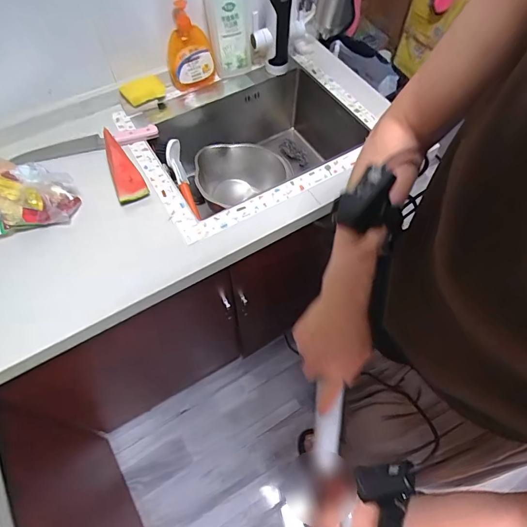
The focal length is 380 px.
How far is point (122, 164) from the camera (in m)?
0.702
